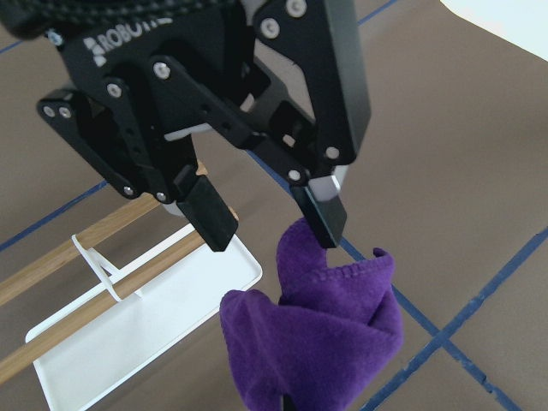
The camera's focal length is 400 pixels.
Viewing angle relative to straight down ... 32 degrees
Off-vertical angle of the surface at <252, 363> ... 50 degrees
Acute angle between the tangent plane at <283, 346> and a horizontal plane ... 23 degrees
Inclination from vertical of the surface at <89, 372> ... 89 degrees
